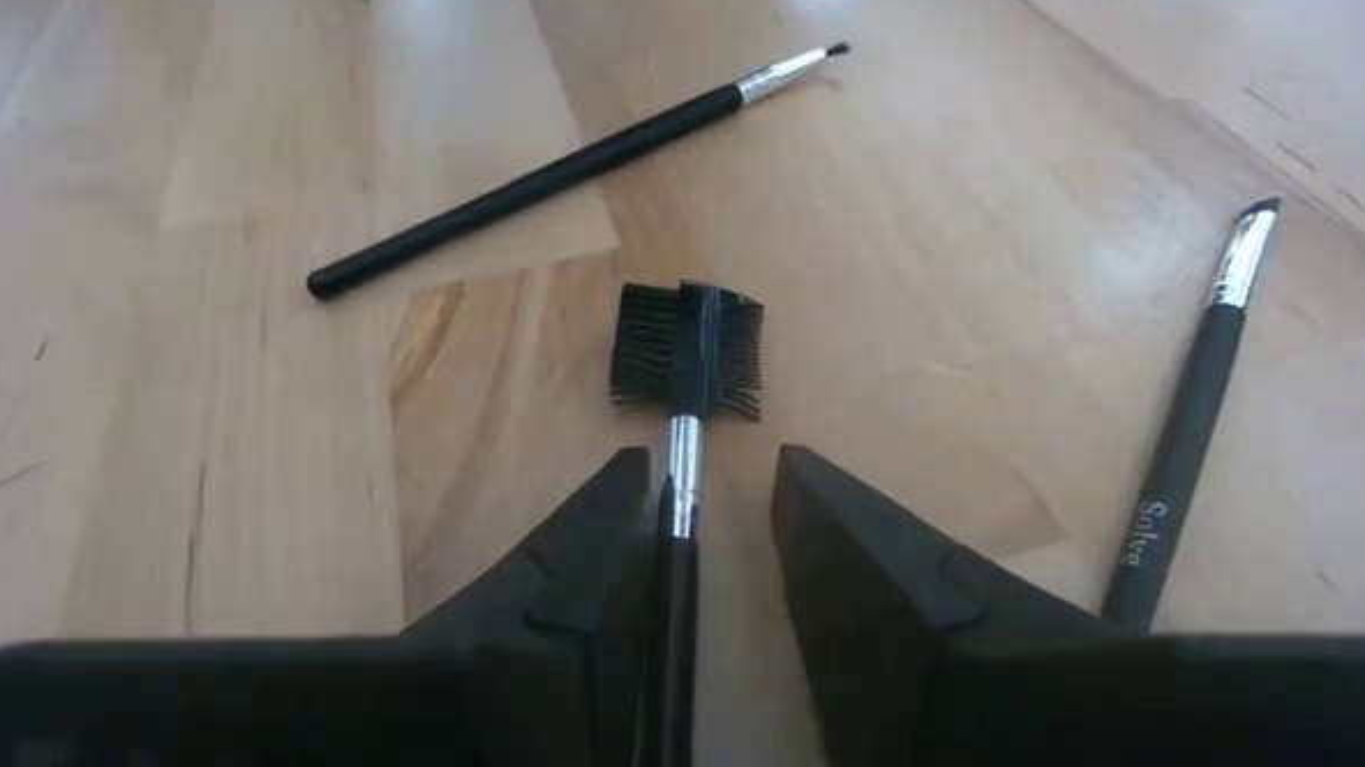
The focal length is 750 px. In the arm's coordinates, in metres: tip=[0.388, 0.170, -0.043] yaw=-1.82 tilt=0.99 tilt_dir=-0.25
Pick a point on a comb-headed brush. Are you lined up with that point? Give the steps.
Comb-headed brush: pixel (689, 352)
Where the gripper would land if lowered vertically: (719, 504)
Offset right in the image ≈ -0.004 m
Offset up in the image ≈ 0.024 m
Image right, in the arm's axes = (cos(yaw), sin(yaw)) = (cos(-1.82), sin(-1.82)) = (-0.247, -0.969)
Image up, in the arm's axes = (-sin(yaw), cos(yaw)) = (0.969, -0.247)
Move = offset right × image right + offset up × image up = -0.004 × (-0.247, -0.969) + 0.024 × (0.969, -0.247) = (0.024, -0.002) m
New position = tip + move = (0.388, 0.170) + (0.024, -0.002) = (0.412, 0.168) m
Length of the move = √(0.024² + (-0.002)²) = 0.024 m
Lined up (within 0.02 m)? 0.024 ≥ 0.02, so no
